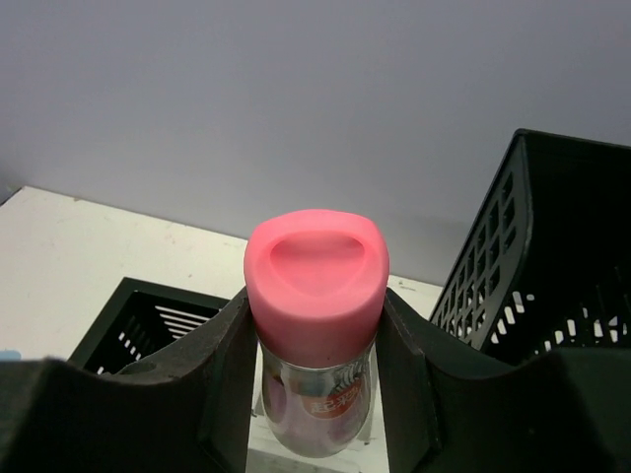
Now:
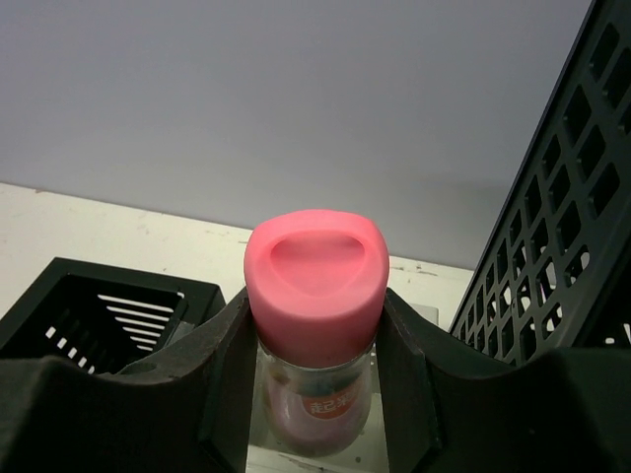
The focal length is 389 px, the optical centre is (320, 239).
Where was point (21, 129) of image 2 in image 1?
[69, 150]
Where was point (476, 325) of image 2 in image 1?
hidden
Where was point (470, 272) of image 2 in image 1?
[443, 289]
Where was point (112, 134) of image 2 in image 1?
[149, 161]
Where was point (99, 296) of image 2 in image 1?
[155, 306]
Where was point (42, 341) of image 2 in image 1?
[117, 345]
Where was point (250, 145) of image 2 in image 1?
[267, 180]
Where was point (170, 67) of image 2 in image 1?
[205, 117]
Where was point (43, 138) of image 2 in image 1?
[88, 159]
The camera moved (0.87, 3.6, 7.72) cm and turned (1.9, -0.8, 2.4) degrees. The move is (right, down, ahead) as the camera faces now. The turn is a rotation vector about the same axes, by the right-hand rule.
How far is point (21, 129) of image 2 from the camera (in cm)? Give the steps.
Match in image 1: (69, 150)
Lens distortion: small
With the camera's turn undone = (69, 150) rotated by (-1.9, 0.8, -2.4) degrees = (75, 174)
Parallax in x = 75 − 21 = 54 px
Pixels from centre = 75 − 320 = -245 px
Depth = (focal length × move right − pixels from centre × move ahead) ÷ parallax = (389 × 0.87 − (-245) × 7.72) ÷ 54 = (338.43 − (-1891.4)) ÷ 54 = 2229.83 ÷ 54 = 41.3 cm
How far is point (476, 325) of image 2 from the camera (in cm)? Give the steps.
Match in image 1: hidden, so can't triangulate
Estimated depth ≈ 22.4 cm
